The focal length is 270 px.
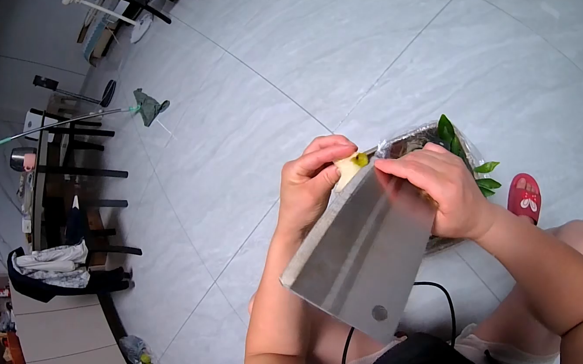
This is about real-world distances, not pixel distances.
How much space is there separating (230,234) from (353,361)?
0.794 meters

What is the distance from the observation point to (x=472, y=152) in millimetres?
398

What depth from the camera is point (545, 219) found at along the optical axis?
0.484 meters

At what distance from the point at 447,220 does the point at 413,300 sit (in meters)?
0.594

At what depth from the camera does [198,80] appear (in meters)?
1.353

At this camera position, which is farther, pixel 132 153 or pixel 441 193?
pixel 132 153

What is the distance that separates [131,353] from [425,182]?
87.01 inches

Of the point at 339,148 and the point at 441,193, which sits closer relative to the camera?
the point at 441,193

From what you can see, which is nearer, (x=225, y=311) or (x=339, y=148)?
(x=339, y=148)

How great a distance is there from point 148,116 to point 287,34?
3.565ft

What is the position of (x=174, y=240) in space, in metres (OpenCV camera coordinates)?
(-0.619, 0.294, 1.294)

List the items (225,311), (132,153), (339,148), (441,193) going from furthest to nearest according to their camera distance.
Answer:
1. (132,153)
2. (225,311)
3. (339,148)
4. (441,193)

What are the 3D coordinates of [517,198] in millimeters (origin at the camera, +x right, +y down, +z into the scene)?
(599, 28, 533)

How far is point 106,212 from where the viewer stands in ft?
6.488

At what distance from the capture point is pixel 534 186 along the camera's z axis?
52.5cm

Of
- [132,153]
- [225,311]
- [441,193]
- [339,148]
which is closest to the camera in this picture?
[441,193]

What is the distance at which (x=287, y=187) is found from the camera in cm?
31.7

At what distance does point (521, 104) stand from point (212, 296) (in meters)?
1.407

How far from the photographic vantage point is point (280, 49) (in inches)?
42.25

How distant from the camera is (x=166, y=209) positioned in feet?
4.460

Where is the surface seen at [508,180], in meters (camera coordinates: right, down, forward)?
(0.622, -0.023, 0.597)

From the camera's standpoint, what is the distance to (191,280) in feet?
3.913

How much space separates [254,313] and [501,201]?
2.370 feet
